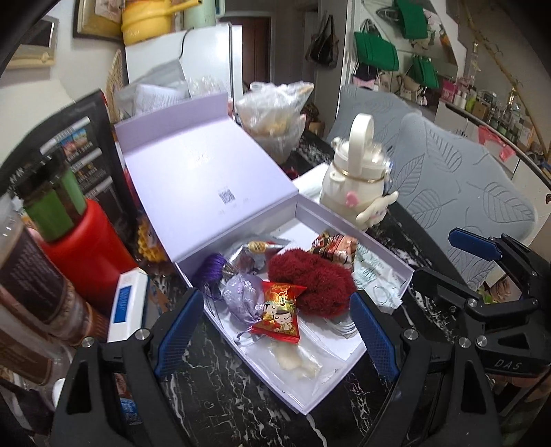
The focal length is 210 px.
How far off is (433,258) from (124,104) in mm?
783

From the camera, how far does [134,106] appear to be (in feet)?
1.187

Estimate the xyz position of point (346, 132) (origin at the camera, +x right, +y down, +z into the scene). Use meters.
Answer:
(0.317, -0.441, 0.822)

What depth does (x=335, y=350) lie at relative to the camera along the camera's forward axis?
0.714 ft

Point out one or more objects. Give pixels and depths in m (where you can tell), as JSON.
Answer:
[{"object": "lid", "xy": [203, 186], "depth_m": 0.290}, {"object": "red candy packet", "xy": [278, 313], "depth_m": 0.205}, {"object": "table", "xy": [220, 389], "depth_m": 0.185}, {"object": "lavender box", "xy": [387, 258]}]

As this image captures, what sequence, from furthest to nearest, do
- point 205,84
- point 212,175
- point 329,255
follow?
point 205,84, point 212,175, point 329,255

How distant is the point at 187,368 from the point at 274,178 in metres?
0.301

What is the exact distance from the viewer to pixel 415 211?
453 millimetres

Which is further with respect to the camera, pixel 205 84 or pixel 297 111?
pixel 205 84

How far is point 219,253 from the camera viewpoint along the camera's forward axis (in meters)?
0.254

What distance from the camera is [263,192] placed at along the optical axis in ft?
1.034

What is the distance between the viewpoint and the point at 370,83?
4.467 ft

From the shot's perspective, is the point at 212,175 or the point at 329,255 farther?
the point at 212,175

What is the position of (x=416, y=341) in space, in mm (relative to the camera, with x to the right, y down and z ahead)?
(58, 44, 63)

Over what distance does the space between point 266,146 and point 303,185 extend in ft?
0.426

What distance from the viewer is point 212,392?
7.11 inches

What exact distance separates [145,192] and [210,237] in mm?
121

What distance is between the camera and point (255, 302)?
0.220m
